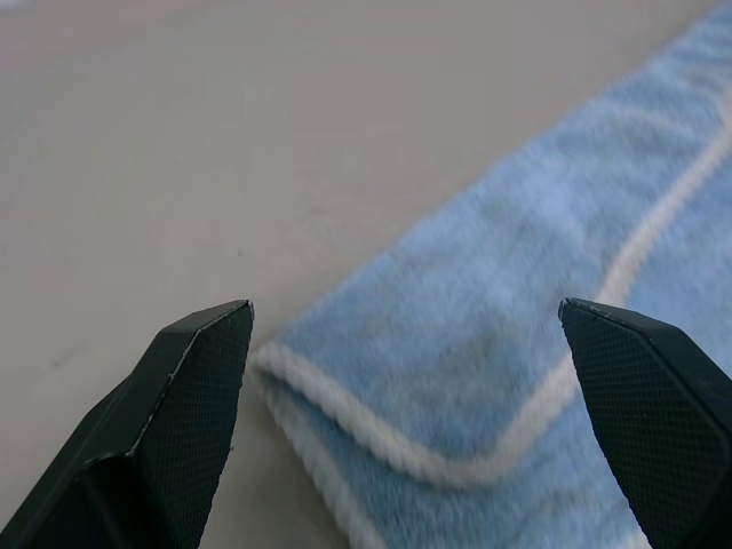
Along the viewing direction, how far away is the spot at pixel x=209, y=469 in inches?
=> 2.9
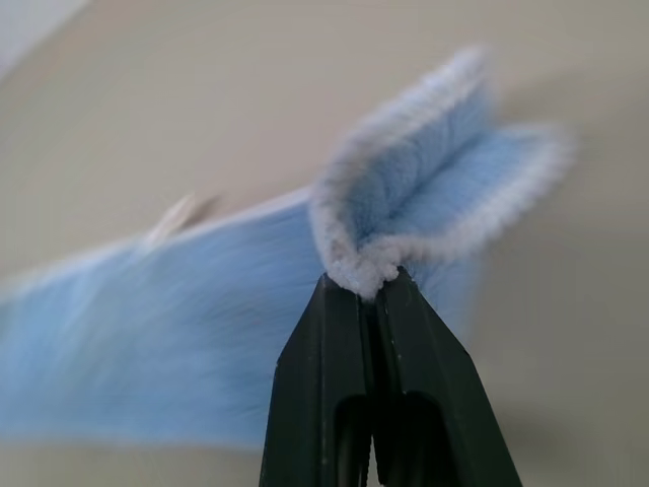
Along the viewing direction, how far away is the spot at pixel x=380, y=332 in inches?
=> 2.8
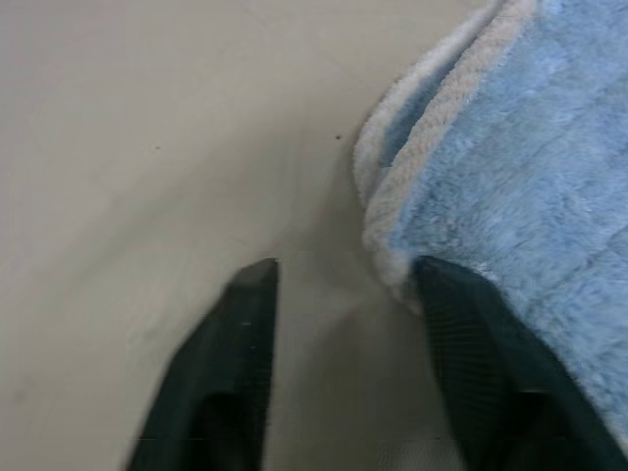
Along the viewing direction, how far away is the spot at pixel x=531, y=119 in inches?
=> 3.7
